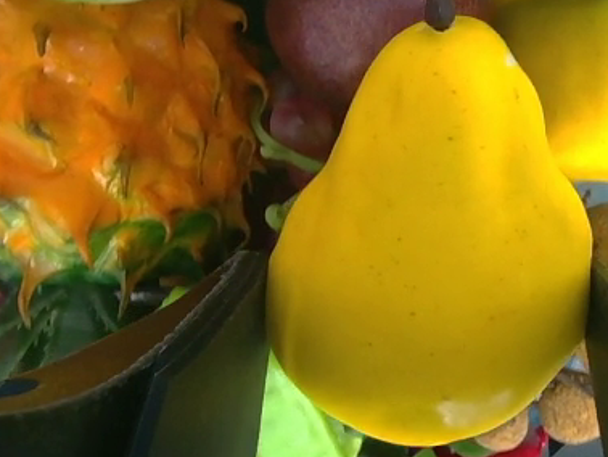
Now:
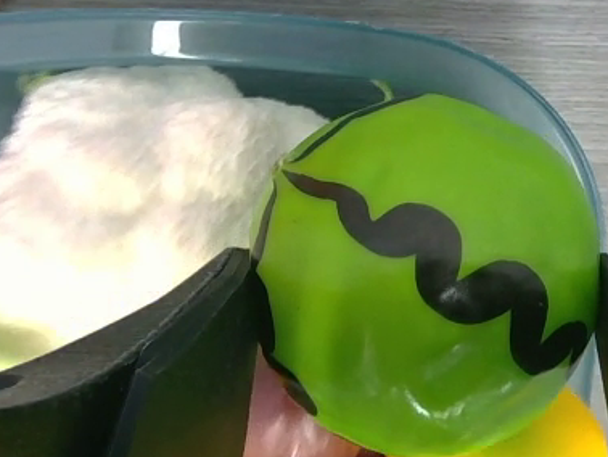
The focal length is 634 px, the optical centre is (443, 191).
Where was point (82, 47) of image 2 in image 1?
out of view
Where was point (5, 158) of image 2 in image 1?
out of view
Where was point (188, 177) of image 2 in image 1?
out of view
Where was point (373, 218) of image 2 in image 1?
out of view
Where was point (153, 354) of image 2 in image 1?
on the gripper
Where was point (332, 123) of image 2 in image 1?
out of view
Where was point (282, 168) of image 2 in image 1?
out of view
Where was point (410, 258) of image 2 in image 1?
out of view
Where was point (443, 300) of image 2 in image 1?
out of view
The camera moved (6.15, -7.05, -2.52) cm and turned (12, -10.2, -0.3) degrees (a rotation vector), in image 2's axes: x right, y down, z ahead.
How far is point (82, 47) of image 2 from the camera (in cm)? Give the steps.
Match in image 1: out of view, so can't triangulate
Depth ~ 17.1 cm
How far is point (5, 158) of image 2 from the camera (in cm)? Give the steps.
Match in image 1: out of view, so can't triangulate
Depth ~ 16.3 cm
